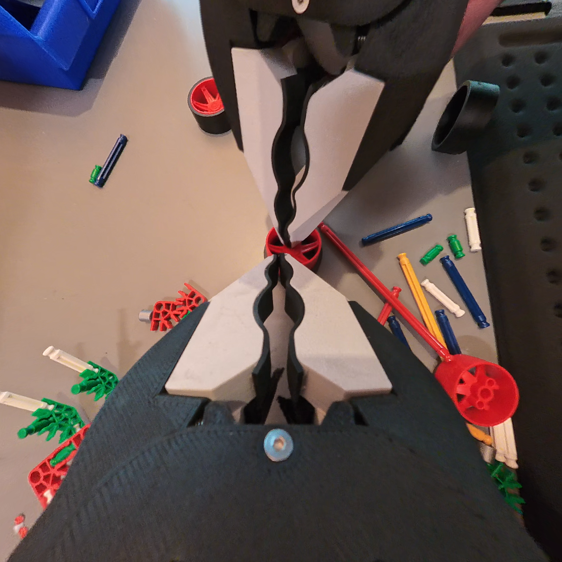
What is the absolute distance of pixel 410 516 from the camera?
40mm

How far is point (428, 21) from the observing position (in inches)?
2.50

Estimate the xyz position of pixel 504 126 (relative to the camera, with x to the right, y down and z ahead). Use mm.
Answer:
(165, -114, 174)

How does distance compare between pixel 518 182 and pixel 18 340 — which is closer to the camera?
pixel 518 182

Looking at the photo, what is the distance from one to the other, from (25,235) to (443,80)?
1.321 ft

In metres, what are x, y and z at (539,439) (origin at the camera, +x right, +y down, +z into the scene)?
(0.154, 0.095, 0.140)

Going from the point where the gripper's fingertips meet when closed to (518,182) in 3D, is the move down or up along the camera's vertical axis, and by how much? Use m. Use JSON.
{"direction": "up", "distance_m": 0.053}

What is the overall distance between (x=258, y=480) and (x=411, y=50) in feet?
0.378

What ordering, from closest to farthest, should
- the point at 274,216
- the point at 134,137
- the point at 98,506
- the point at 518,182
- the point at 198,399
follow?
the point at 98,506 → the point at 198,399 → the point at 274,216 → the point at 518,182 → the point at 134,137

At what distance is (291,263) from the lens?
120 mm

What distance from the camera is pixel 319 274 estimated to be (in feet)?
0.610

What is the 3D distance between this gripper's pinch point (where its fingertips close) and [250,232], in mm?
59

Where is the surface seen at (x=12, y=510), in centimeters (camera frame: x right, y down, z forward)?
(-19.6, 16.8, 17.2)

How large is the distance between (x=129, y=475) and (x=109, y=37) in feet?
1.314

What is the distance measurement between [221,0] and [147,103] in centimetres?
20.2

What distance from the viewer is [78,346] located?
0.631 feet

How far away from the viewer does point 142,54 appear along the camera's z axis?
0.811ft

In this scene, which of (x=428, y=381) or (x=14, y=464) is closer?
(x=428, y=381)

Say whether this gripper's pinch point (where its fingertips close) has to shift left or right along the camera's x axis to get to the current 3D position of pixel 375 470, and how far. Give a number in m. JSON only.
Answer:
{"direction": "right", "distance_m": 0.018}

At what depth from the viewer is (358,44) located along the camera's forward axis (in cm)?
7.6

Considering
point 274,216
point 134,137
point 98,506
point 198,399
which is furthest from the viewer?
point 134,137

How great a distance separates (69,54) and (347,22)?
0.941 feet

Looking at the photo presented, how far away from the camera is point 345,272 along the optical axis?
0.604 feet

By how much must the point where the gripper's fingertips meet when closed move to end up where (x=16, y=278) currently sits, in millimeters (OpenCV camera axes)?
(-235, 14, 58)

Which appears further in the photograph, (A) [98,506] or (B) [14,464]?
(B) [14,464]

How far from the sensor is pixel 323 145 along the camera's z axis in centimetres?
9.9

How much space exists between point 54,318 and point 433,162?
342mm
